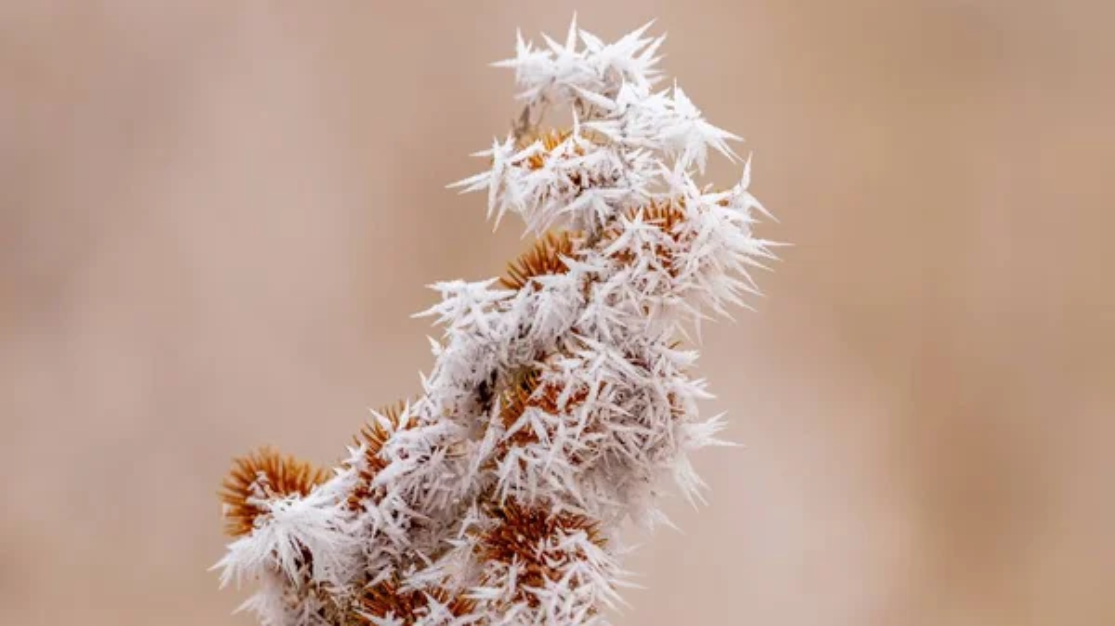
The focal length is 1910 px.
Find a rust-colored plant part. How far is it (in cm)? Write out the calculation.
Position in the image: (534, 547)
Opposite edges: (480, 558), (601, 534)
Apparent span = √((601 − 480)² + (558 − 534)²) = 123 px
Real span ≈ 1.5 cm
Depth = focal length × real span ÷ apparent span = 1910 × 1.5 ÷ 123 = 23.3 cm
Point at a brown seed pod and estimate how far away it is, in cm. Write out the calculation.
Position in the image: (262, 485)
Opposite edges: (225, 508), (309, 463)
Apparent span = √((309 − 225)² + (508 − 463)²) = 95 px
Real span ≈ 1.3 cm
Depth = focal length × real span ÷ apparent span = 1910 × 1.3 ÷ 95 = 26.1 cm
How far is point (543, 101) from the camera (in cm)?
24.5
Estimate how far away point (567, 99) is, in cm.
24.4
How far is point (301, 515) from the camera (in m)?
0.243
